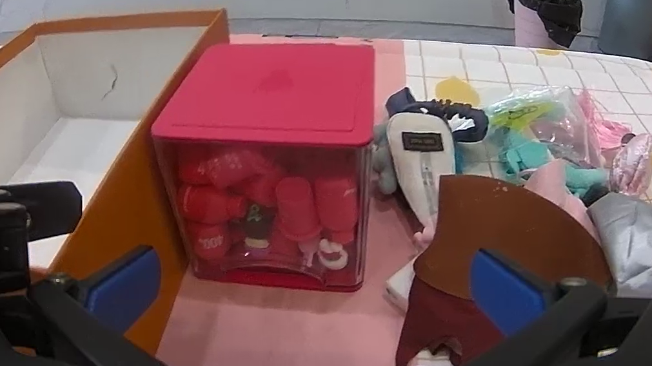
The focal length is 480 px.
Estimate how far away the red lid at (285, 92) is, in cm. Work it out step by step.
True span ≈ 11.4 cm
Edge pixels: (177, 89), (373, 96)
Span in pixels = √((373 - 177)² + (96 - 89)²) = 196 px
Distance from the camera = focal length · true span / span in pixels = 480 · 11.4 / 196 = 27.9 cm
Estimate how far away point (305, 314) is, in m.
0.28
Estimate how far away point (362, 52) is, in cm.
31.2
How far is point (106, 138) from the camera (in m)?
0.43
